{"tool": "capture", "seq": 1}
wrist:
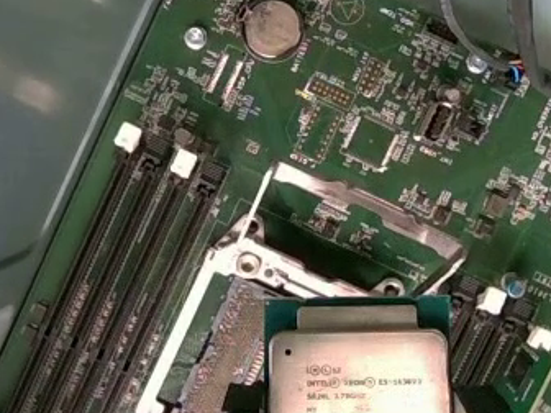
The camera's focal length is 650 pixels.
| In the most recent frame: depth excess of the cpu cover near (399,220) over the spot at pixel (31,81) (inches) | 2.6 |
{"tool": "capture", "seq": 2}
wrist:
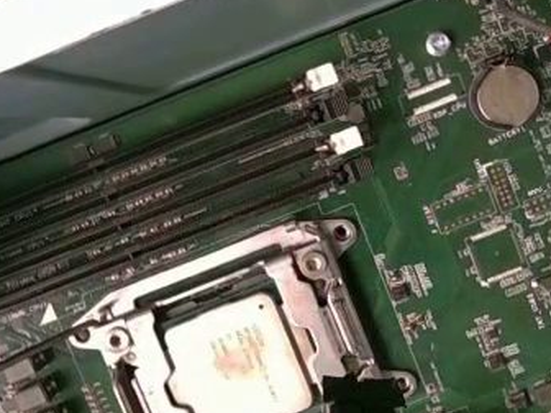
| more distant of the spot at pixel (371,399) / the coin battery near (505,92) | coin battery near (505,92) |
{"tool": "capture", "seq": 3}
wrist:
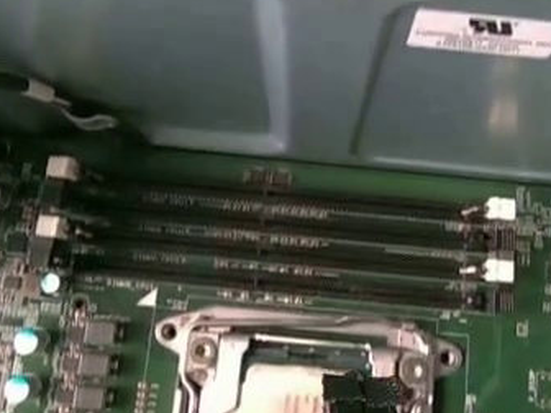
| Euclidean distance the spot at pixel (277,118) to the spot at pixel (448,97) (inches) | 2.2 |
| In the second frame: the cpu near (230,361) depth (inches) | 8.5 |
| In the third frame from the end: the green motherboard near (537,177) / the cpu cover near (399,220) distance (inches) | 2.1 |
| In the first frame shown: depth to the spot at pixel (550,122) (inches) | 8.9 |
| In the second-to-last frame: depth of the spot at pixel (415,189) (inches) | 8.4 |
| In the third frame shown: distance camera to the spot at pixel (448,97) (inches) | 6.3 |
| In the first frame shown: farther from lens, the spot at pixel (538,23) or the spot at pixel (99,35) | spot at pixel (538,23) |
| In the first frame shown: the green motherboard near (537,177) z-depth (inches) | 9.0 |
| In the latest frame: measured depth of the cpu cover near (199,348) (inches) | 8.6 |
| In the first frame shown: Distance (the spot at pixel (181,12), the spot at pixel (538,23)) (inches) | 5.3 |
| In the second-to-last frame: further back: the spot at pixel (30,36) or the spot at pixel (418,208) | spot at pixel (418,208) |
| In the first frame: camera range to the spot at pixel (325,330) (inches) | 6.0 |
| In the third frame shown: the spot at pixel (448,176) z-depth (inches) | 9.0 |
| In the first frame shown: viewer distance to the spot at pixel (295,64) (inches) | 9.0 |
